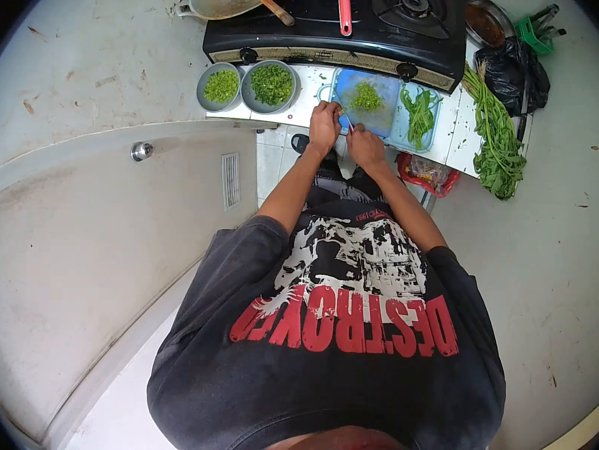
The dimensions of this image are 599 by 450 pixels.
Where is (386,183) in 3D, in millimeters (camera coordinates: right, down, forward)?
(188, -91, 467)

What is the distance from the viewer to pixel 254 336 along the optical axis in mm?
210

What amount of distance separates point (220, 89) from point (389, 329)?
743 mm

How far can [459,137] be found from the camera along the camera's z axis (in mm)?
518

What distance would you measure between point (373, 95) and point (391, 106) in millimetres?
60

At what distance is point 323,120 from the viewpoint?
50.3 centimetres

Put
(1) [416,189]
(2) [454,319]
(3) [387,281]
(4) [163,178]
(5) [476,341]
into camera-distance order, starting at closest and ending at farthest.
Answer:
(5) [476,341]
(2) [454,319]
(3) [387,281]
(4) [163,178]
(1) [416,189]

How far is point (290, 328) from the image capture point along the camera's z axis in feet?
0.720

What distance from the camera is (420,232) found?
1.262ft

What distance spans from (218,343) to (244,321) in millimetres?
46

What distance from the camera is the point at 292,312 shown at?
0.236 m

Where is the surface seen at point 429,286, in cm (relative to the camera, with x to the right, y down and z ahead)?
(18.0, 8.4, 27.5)

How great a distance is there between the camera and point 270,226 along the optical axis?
1.225 ft

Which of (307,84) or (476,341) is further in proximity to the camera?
(307,84)

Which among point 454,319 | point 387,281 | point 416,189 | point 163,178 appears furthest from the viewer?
point 416,189

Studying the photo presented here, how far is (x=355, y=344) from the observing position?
0.203 meters

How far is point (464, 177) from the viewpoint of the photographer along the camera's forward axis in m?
0.900

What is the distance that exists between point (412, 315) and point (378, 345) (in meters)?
0.071

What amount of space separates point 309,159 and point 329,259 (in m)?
0.255

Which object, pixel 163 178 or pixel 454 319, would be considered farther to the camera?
pixel 163 178

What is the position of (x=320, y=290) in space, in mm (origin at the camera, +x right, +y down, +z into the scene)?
(25, 78, 265)

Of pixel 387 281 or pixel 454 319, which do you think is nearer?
pixel 454 319

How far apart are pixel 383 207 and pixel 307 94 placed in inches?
15.36
